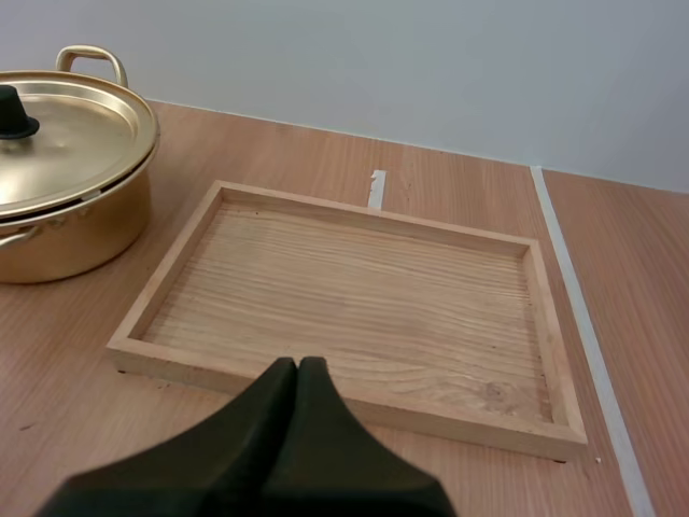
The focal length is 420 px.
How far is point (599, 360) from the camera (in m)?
0.283
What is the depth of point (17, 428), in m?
0.215
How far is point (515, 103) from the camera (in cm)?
40.6
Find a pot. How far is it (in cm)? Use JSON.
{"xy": [65, 173], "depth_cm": 24.8}
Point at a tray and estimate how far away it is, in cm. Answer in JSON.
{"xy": [356, 212], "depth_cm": 32.8}
